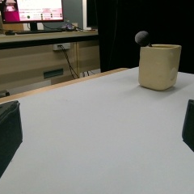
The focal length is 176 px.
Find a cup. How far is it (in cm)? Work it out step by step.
Pixel: (158, 67)
Edges: (139, 65), (178, 68)
Size in the image = √((178 − 139)² + (68 − 65)²) = 39 px
True size ≈ 9.7 cm
Distance = focal length × true size ÷ size in the image = 176 × 9.7 ÷ 39 = 43.8 cm
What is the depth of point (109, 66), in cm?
153.8
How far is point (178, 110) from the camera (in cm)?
35.2
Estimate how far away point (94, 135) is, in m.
0.282
